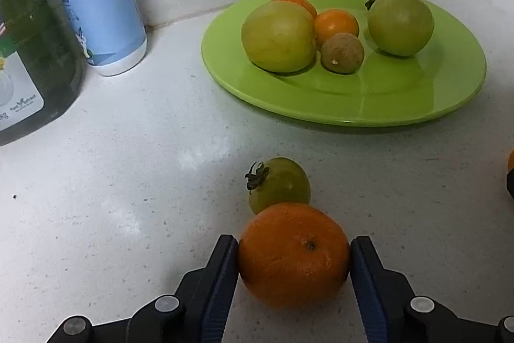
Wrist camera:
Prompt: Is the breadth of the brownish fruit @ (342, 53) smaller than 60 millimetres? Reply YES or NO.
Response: YES

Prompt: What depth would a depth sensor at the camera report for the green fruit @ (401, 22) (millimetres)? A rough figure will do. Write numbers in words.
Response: two hundred one millimetres

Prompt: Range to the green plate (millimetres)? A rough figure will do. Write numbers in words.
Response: two hundred millimetres

